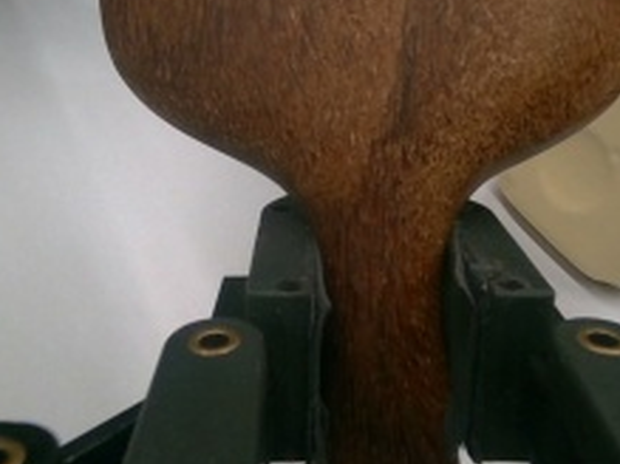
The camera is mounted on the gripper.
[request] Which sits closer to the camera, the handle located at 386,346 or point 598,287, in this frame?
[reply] handle located at 386,346
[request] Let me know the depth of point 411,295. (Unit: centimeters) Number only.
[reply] 8.2
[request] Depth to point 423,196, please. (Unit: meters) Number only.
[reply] 0.081
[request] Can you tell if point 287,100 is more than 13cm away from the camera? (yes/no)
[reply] no
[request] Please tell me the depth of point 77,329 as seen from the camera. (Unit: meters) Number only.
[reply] 0.193
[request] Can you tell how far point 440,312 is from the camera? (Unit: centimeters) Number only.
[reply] 8.3
